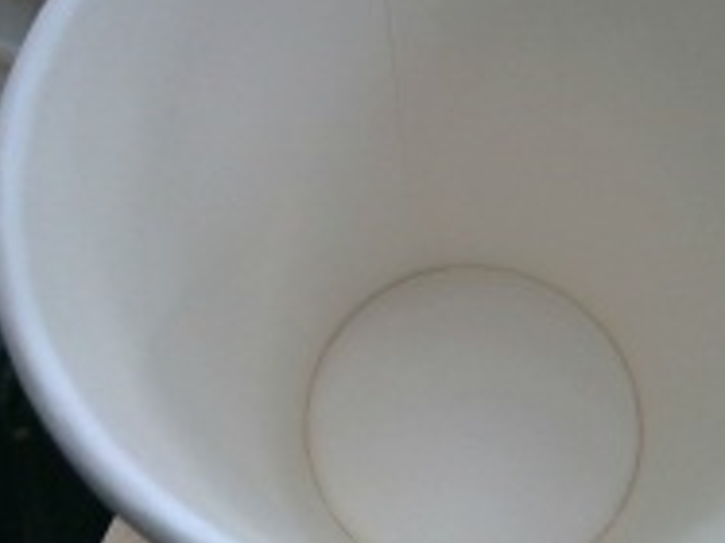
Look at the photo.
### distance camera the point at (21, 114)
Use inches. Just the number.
2.8

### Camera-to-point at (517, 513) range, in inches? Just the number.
4.8

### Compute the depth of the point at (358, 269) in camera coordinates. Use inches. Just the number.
5.2

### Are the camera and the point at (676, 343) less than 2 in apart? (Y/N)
N

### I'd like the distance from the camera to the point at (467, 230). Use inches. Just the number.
5.2

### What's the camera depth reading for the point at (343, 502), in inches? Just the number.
5.2

